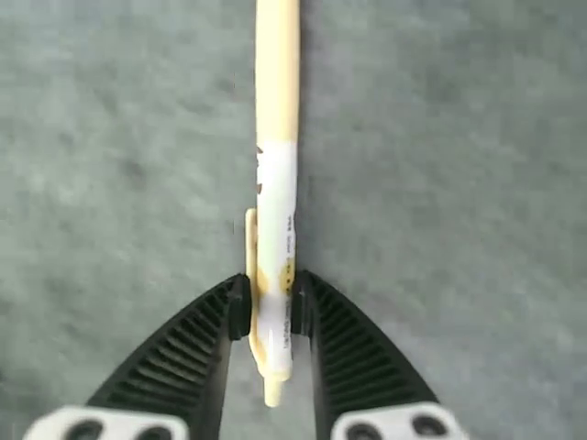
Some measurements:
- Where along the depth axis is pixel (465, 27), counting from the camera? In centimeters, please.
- 11.0 cm
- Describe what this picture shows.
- A slim pen with a clip is between two black ribbed gripper fingers, seen from above against a blurry, plain background.
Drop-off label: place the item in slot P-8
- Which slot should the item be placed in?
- P-8
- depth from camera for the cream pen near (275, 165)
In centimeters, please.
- 11.4 cm
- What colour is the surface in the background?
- Mottled greenish grey
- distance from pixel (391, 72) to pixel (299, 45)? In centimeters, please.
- 2.6 cm
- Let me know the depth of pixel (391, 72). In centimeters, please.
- 11.4 cm
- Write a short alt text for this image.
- A gripper's two dark jaws close around a pale pen over a mottled grey surface.
